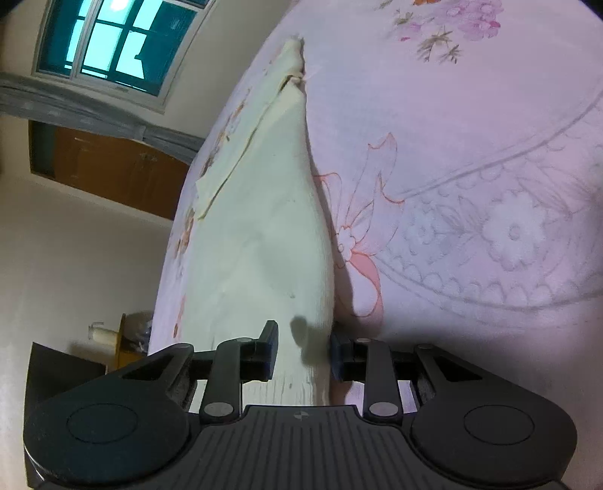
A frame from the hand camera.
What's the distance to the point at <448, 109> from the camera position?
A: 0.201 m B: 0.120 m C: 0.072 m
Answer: B
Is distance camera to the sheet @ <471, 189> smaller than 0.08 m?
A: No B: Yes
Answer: A
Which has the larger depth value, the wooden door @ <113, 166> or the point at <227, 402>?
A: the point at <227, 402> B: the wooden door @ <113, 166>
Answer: B
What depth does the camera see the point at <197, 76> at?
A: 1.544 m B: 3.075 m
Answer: A
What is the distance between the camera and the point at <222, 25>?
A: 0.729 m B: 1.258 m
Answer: B
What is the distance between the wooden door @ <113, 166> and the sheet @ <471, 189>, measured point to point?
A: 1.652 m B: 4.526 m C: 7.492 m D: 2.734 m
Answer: D
